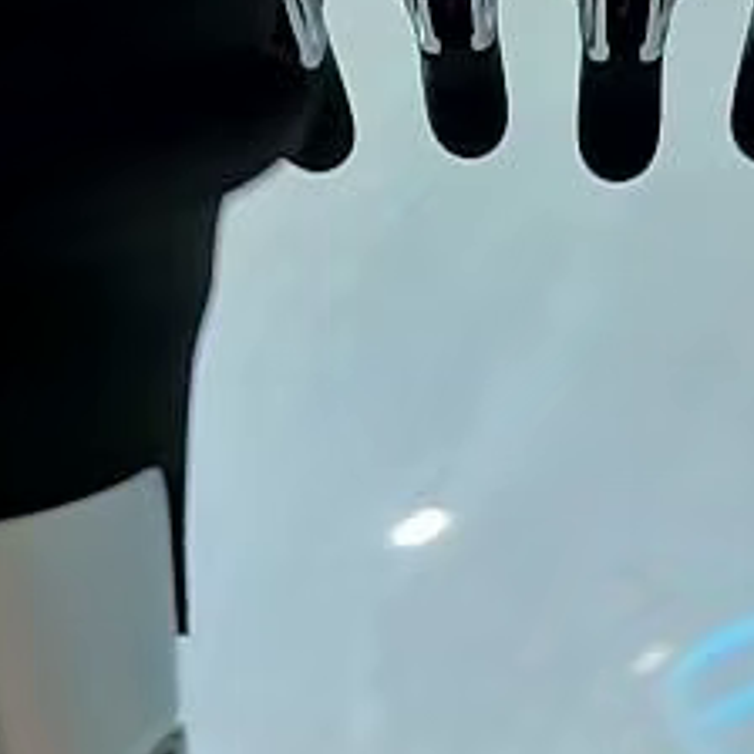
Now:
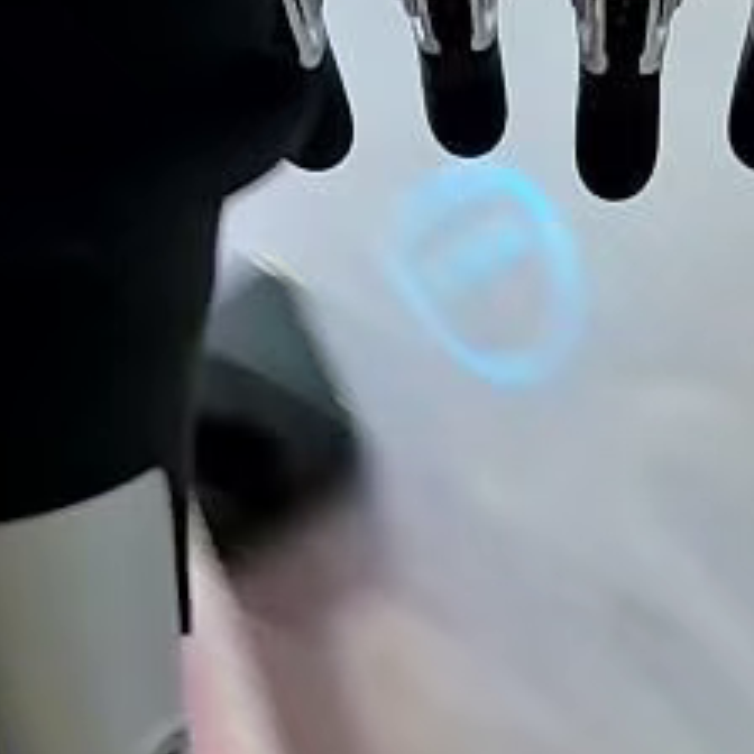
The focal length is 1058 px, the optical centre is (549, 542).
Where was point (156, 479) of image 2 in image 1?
on the gripper
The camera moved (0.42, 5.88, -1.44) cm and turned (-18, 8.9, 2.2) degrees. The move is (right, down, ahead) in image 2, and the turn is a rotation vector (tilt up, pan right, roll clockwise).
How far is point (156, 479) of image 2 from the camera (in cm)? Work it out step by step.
Match in image 1: it moves with the camera, so can't triangulate
Depth ≈ 6.4 cm
